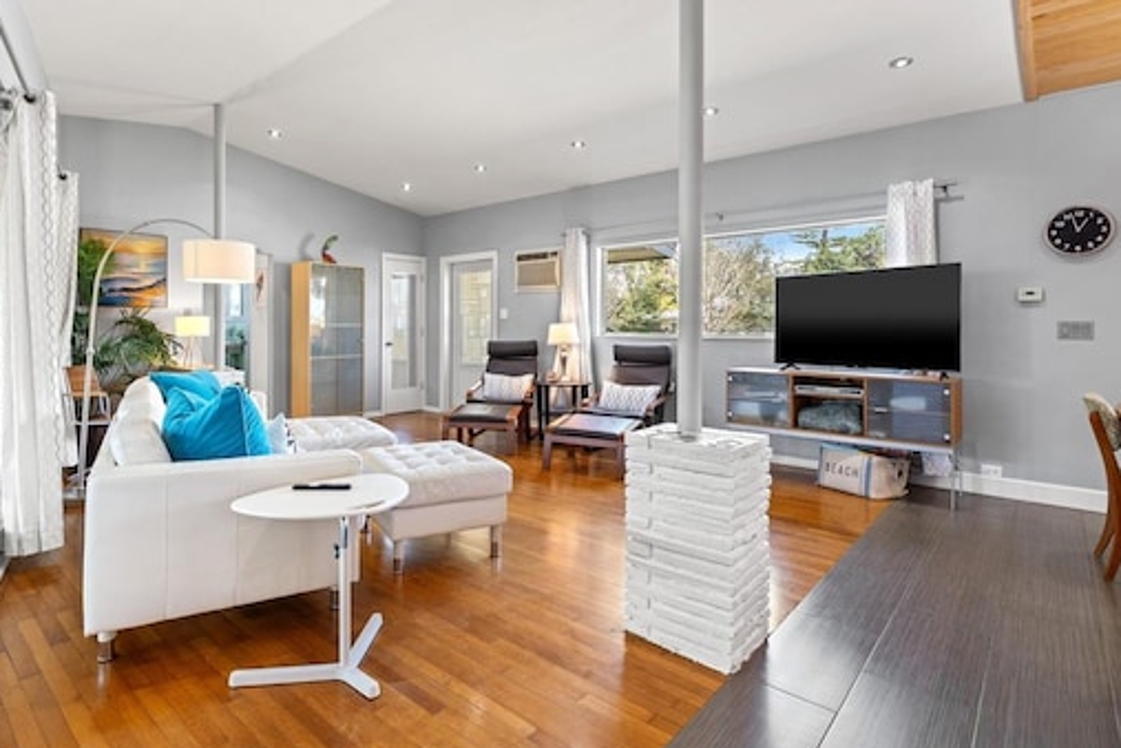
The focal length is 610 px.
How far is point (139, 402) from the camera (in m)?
2.896
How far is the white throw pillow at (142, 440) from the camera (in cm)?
231.4
